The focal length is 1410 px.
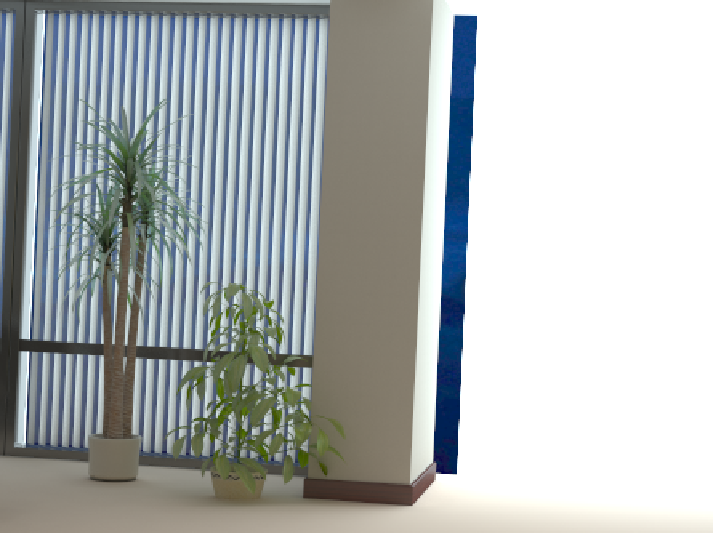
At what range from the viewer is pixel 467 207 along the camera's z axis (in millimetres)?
35205

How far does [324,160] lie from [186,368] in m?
1.94

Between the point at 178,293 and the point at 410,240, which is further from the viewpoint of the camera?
the point at 178,293

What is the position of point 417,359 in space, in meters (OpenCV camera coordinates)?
(0.35, 0.54, 8.19)

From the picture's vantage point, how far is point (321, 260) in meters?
8.23

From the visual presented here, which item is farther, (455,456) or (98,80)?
(455,456)

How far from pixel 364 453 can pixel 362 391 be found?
36 cm

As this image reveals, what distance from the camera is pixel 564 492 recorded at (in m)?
8.91

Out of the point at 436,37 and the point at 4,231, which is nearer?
the point at 436,37

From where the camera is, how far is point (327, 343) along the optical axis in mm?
8213

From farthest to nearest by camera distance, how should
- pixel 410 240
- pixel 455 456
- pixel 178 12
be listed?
pixel 455 456
pixel 178 12
pixel 410 240

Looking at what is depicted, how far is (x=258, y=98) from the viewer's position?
30.5ft

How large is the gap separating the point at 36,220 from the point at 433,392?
294cm

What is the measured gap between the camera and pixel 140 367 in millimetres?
9391

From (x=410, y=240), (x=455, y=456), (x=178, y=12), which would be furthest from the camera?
(x=455, y=456)

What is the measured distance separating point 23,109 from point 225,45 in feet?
4.65

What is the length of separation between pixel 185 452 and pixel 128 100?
2365mm

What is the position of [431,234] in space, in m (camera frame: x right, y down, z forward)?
(0.46, -0.19, 8.59)

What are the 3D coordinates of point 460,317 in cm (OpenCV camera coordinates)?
(260, 128, 3516)

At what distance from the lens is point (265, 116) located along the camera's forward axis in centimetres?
933

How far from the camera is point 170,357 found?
366 inches

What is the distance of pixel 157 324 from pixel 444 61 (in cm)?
258

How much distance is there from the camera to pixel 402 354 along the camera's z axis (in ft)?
26.7
